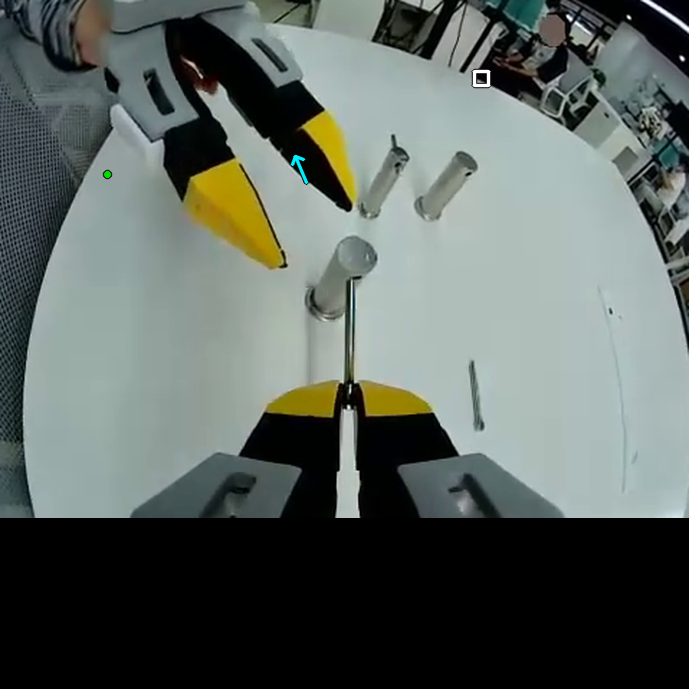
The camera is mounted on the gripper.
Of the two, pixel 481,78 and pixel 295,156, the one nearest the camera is pixel 295,156.
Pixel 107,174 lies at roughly 18.1cm from the camera.
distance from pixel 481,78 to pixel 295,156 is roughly 227.6cm
